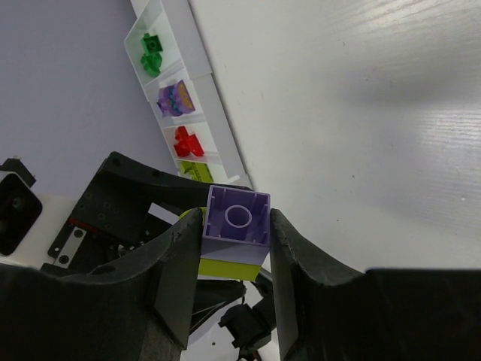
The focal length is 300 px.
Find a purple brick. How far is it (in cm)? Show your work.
Pixel: (236, 227)
Edges: (233, 262), (243, 190)
Size in the image = sqrt((243 - 233)^2 + (262 - 190)^2) = 73 px
Physical size ≈ 3.5 cm
Depth = focal length * physical size / size in the image = 300 * 3.5 / 73 = 14.4 cm
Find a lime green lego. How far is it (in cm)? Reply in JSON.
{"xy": [209, 267], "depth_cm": 14.8}
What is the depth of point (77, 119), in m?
0.645
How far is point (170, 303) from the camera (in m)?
0.085
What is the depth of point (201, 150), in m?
0.642
